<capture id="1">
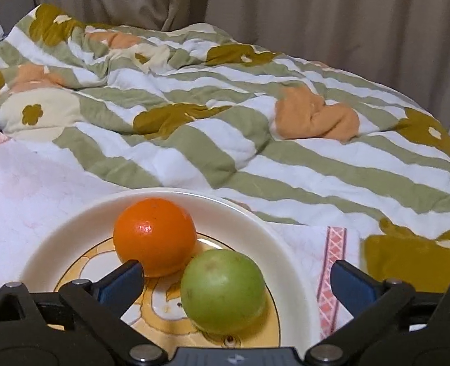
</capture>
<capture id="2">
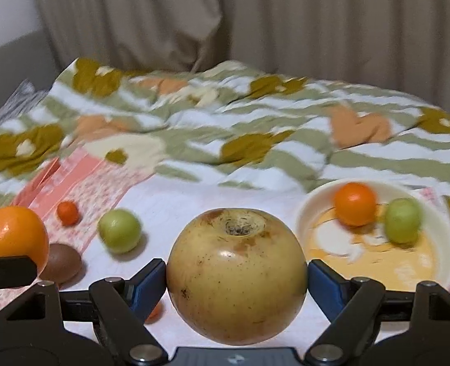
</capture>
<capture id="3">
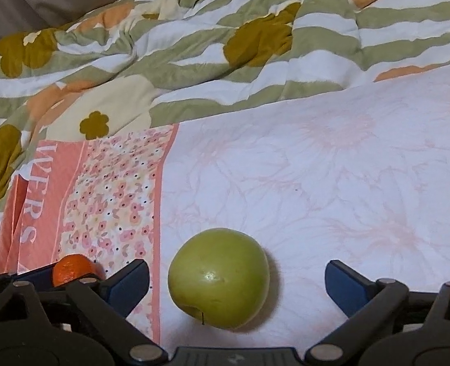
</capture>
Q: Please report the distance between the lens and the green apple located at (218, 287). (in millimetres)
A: 143
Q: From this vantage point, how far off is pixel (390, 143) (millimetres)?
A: 194
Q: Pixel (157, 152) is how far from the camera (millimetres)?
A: 275
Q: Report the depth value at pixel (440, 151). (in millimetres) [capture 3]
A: 177
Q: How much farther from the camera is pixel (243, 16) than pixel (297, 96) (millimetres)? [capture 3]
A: 210
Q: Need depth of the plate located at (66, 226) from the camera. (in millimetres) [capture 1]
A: 206
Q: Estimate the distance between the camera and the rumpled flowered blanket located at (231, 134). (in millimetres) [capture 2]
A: 907
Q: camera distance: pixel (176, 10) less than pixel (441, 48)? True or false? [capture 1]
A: False.
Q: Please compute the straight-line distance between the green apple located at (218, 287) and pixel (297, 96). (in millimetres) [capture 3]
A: 364
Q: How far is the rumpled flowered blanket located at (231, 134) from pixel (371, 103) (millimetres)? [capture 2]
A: 574
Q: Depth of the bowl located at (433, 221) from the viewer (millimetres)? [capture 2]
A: 318
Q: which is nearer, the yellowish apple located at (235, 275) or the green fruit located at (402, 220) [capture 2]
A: yellowish apple
